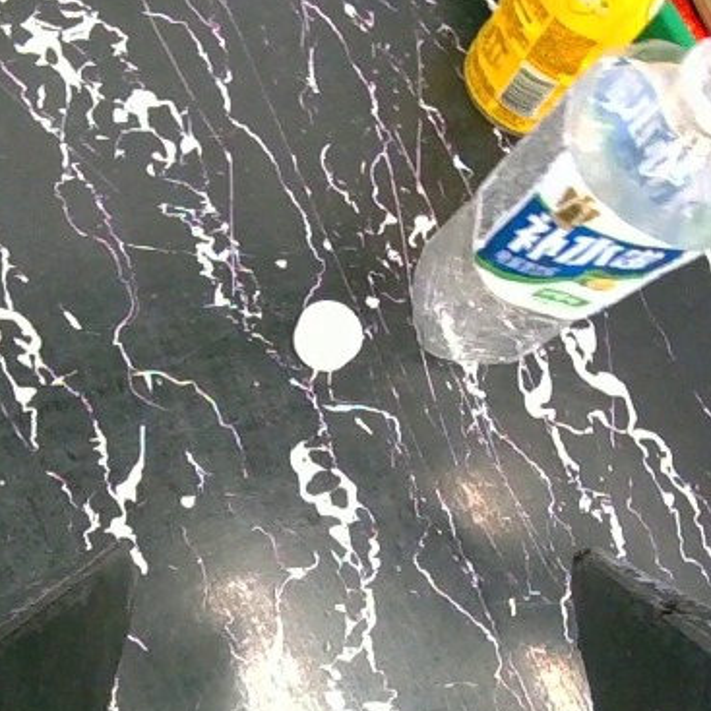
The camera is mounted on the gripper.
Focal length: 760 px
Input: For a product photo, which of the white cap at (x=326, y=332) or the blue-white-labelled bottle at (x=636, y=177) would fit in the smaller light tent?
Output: the white cap
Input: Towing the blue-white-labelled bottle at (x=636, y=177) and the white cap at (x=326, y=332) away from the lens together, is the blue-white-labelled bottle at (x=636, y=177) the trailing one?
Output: yes
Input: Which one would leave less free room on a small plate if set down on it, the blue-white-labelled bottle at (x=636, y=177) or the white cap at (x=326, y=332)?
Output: the blue-white-labelled bottle
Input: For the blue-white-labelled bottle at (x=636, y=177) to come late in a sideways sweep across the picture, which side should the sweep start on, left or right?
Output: left
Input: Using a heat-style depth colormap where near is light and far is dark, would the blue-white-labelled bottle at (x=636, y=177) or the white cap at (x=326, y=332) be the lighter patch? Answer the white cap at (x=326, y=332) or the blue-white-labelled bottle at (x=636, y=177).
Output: the blue-white-labelled bottle
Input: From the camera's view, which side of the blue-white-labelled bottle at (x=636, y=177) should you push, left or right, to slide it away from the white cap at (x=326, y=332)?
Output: left
